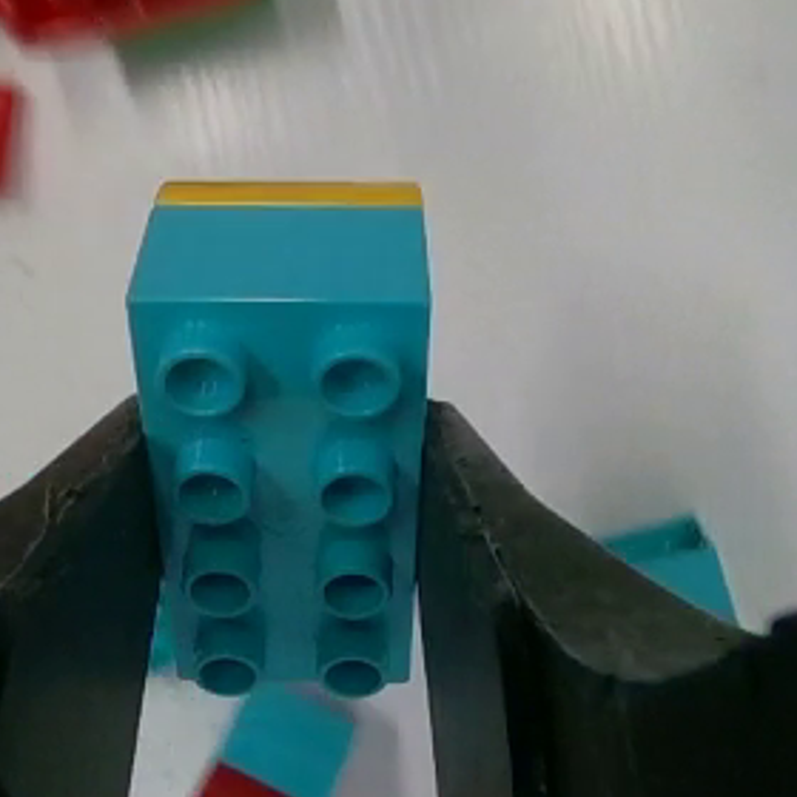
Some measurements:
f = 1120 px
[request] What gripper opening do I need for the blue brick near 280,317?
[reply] The real-world width of the blue brick near 280,317 is close to 3.0 cm.
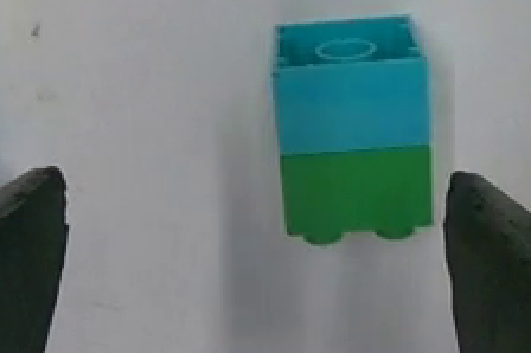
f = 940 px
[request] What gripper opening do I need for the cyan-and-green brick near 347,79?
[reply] The real-world width of the cyan-and-green brick near 347,79 is close to 3.1 cm.
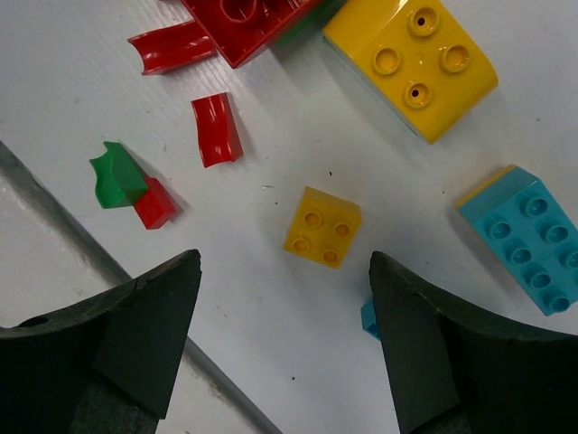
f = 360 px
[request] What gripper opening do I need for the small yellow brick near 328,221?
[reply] The real-world width of the small yellow brick near 328,221 is close to 3.1 cm.
